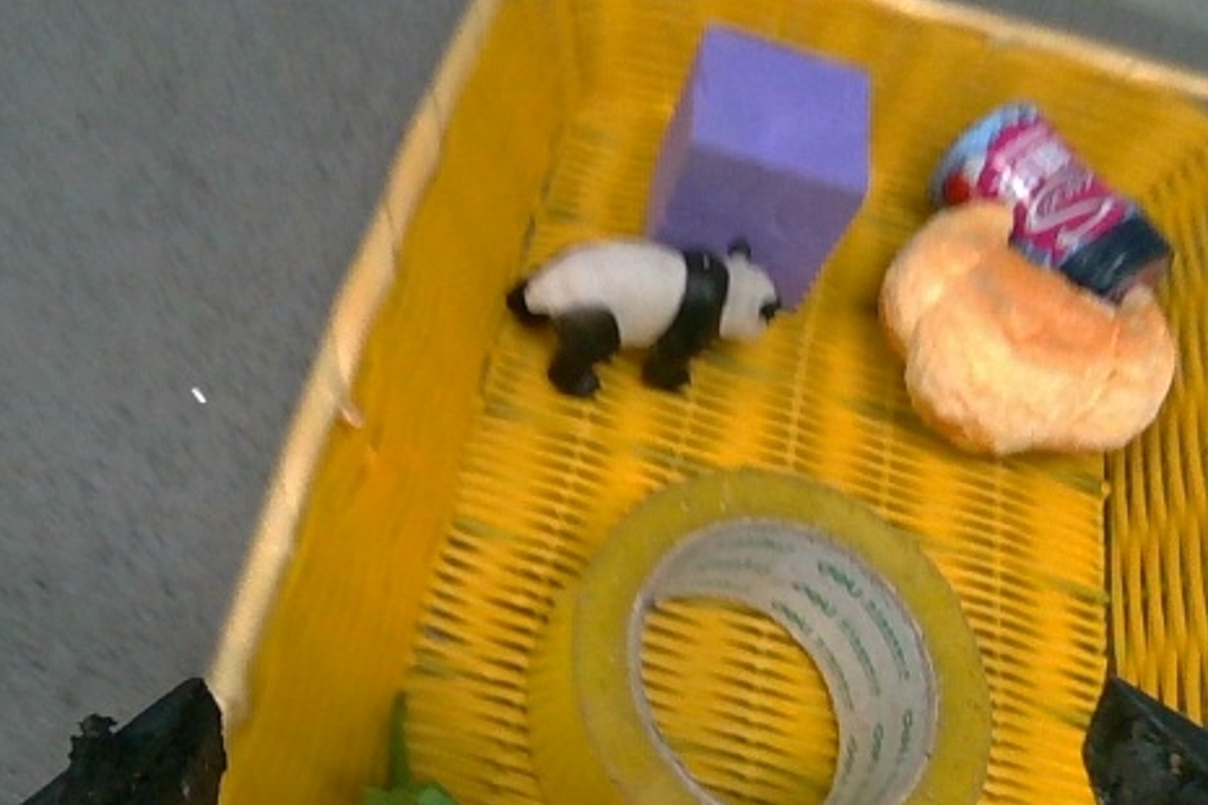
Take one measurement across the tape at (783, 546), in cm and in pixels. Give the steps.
Real span: about 11.5 cm
Edges: (532, 706), (983, 674)
Span in the image = sqrt((983 - 532)^2 + (706 - 674)^2) = 452 px
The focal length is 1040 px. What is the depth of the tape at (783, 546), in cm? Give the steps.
Distance = focal length * real span / span in the image = 1040 * 11.5 / 452 = 26.5 cm
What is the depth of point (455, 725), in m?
0.281
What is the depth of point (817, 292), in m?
0.376
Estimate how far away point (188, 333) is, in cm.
33.2
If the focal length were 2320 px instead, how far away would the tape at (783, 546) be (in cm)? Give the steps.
Distance = focal length * real span / span in the image = 2320 * 11.5 / 452 = 59.0 cm
